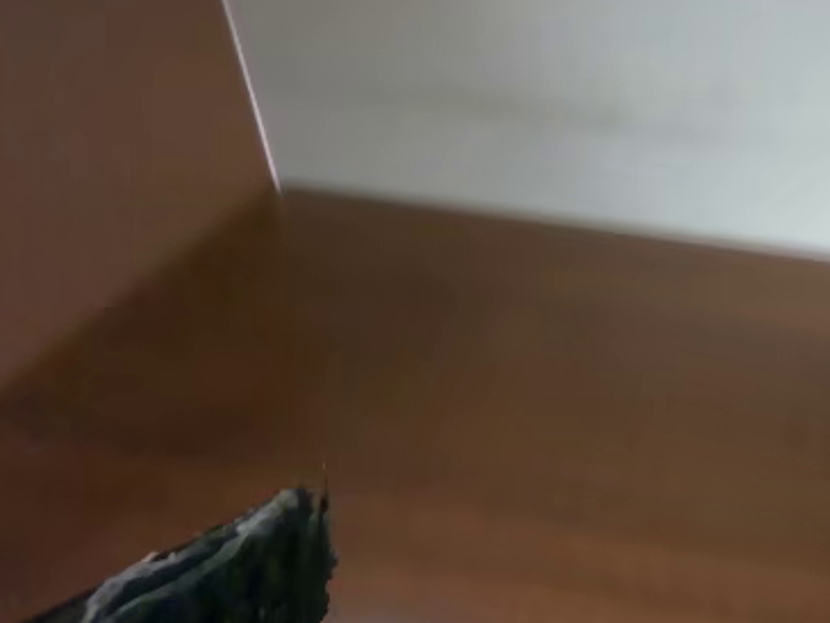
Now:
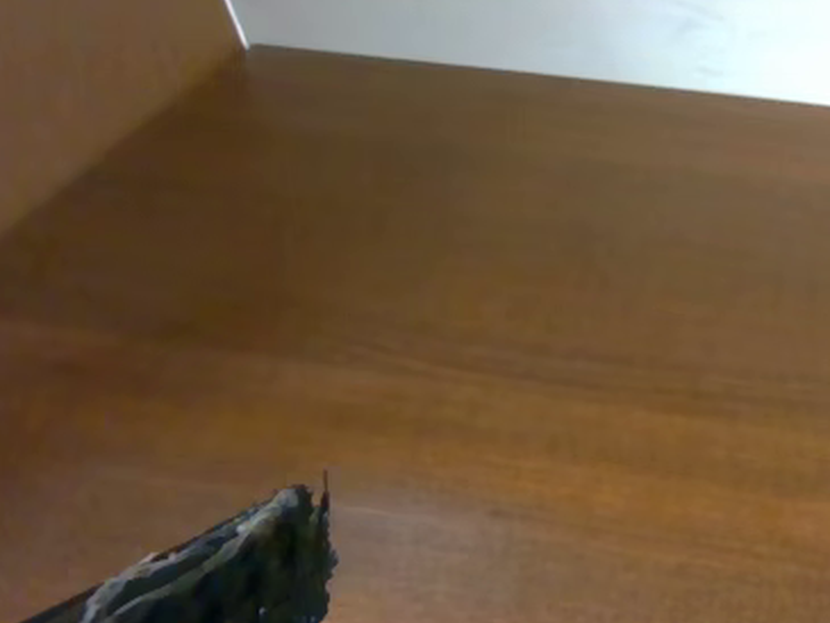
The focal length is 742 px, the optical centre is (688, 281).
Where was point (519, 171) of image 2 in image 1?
[526, 307]
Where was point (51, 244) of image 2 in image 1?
[82, 368]
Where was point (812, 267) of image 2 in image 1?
[800, 406]
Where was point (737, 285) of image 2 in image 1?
[729, 423]
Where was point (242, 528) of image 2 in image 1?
on the gripper
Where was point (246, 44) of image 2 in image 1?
[278, 181]
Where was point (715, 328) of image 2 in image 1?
[707, 465]
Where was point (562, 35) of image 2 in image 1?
[571, 181]
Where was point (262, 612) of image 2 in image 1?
on the gripper
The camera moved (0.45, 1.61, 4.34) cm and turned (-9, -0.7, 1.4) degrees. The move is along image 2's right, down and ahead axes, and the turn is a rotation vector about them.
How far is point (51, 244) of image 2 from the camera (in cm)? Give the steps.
Match in image 1: (82, 368)
Lens distortion: too large to triangulate
Depth ≈ 54.6 cm
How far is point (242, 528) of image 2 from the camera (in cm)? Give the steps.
Match in image 1: it moves with the camera, so can't triangulate
Depth ≈ 8.1 cm
